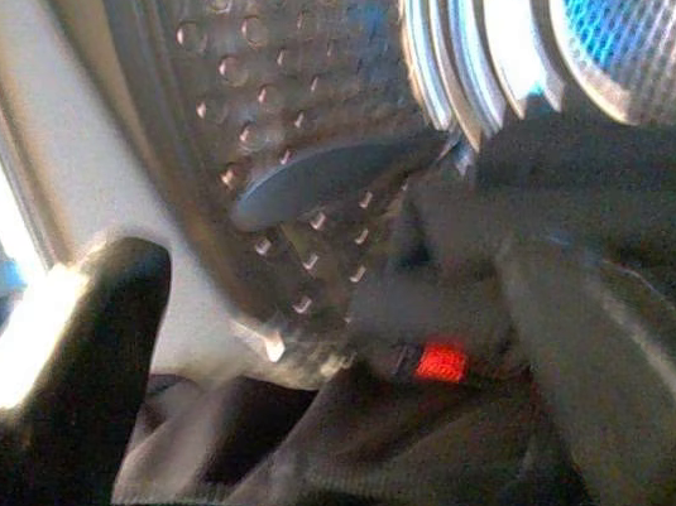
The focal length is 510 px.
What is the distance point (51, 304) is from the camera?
65 mm

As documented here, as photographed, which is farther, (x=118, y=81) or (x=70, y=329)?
(x=118, y=81)

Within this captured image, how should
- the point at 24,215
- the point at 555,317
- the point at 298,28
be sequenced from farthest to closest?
the point at 298,28, the point at 24,215, the point at 555,317

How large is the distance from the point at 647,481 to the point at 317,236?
0.32 metres

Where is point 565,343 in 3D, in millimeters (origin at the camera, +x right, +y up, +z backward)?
(35, -14, -81)

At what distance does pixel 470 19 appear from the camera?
1.748 ft

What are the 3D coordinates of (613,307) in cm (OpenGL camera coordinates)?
(3.7, -0.7, -7.0)

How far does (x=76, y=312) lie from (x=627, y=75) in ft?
1.89

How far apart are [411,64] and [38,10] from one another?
1.220 ft

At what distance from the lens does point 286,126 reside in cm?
42.9

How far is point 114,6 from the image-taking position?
28.2cm

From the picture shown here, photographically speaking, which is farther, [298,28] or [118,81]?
[298,28]

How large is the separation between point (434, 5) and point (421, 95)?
0.300 feet

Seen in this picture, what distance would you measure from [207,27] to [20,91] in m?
0.13

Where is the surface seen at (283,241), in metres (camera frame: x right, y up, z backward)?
(-0.039, 0.008, -0.367)

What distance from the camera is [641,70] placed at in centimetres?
49.6

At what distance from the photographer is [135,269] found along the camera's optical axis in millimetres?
78

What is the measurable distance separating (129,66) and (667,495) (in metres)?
0.32

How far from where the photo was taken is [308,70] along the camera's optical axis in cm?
45.4

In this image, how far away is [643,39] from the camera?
48.8cm

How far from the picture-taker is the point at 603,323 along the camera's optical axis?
0.07 m

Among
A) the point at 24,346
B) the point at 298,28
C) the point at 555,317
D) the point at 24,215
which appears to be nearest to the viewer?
the point at 24,346

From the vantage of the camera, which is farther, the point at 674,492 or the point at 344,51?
the point at 344,51
